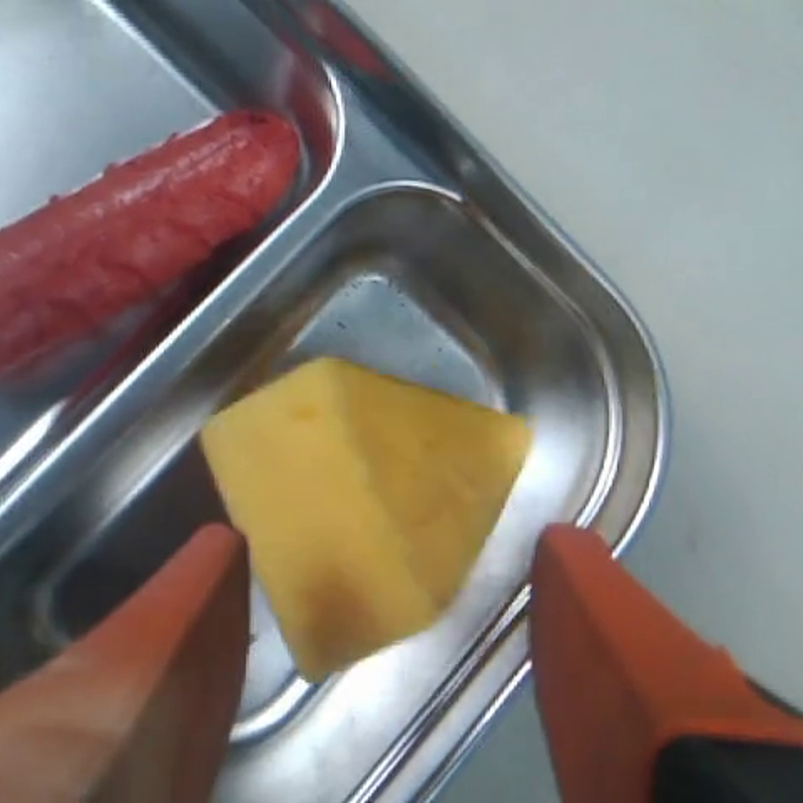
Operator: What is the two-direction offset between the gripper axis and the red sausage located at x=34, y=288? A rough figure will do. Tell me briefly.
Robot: It's 0.08m left and 0.03m up.
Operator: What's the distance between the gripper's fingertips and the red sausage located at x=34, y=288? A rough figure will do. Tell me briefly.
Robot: Estimated at 0.11m.
